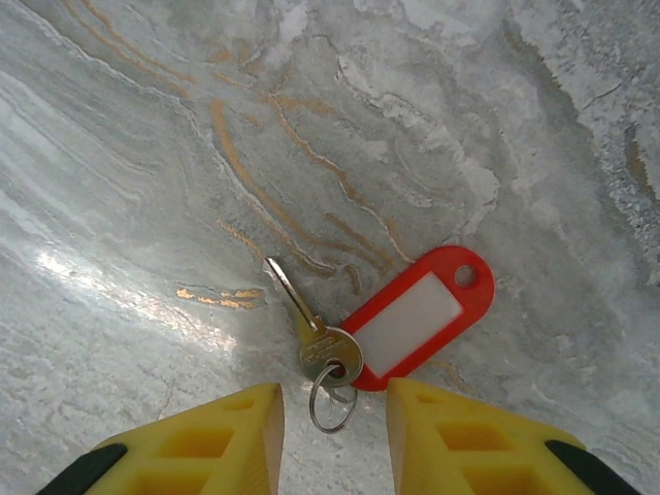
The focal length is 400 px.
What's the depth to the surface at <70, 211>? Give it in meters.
The surface at <70, 211> sits about 0.104 meters away.
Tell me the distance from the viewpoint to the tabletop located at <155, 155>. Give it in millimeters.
Depth: 102 millimeters.
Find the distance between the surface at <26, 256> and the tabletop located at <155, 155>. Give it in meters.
Somewhere around 0.045 meters.
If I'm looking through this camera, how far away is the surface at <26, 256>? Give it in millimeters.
Estimated at 106 millimeters.
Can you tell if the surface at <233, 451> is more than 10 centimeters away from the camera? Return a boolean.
False
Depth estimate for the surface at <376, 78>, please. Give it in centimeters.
It's roughly 9.9 centimeters from the lens.
